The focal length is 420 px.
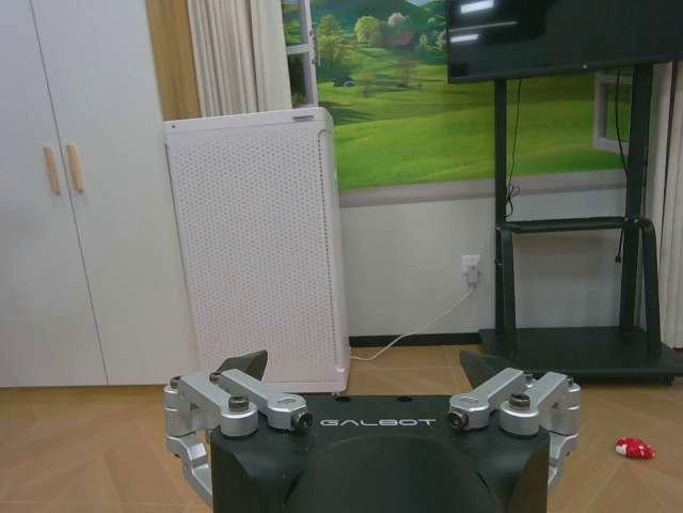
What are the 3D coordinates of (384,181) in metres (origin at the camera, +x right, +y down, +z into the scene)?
(0.186, -0.360, 1.899)

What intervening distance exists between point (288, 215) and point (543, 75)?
3.480ft

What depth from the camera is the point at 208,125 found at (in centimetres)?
139.7

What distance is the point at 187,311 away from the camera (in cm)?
159.4

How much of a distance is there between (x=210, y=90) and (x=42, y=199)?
0.768 metres

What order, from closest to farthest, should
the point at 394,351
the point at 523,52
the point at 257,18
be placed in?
1. the point at 523,52
2. the point at 257,18
3. the point at 394,351

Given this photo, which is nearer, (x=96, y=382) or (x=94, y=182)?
(x=94, y=182)

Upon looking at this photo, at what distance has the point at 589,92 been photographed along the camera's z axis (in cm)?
173.1

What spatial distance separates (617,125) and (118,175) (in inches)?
77.98

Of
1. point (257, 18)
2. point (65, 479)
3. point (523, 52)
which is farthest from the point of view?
point (257, 18)

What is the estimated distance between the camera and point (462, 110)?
1.799 metres

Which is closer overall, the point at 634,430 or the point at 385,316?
the point at 634,430

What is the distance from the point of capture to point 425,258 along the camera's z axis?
77.01 inches

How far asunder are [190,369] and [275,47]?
133.3 cm

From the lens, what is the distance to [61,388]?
73.02 inches

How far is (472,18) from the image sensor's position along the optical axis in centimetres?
150.8

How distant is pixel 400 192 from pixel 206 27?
105.2cm

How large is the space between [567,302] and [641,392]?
51.3 centimetres

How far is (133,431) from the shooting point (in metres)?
1.515

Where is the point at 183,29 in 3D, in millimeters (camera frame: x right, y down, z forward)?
(-625, -901, 1627)

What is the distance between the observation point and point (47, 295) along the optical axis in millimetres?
1643

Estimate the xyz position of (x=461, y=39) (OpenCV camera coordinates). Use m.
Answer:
(0.431, -0.810, 1.528)

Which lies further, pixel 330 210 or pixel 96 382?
pixel 96 382
